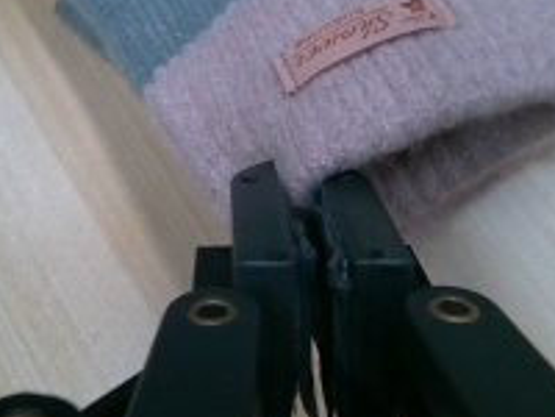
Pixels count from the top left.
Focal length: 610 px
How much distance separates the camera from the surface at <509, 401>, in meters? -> 0.058 meters
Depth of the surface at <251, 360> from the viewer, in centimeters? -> 6.2 centimeters
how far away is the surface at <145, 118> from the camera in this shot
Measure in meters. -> 0.159 meters
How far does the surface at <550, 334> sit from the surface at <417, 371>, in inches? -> 3.6 inches
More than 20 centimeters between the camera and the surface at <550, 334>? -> No
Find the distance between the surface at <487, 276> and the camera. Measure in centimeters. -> 14.9 centimeters
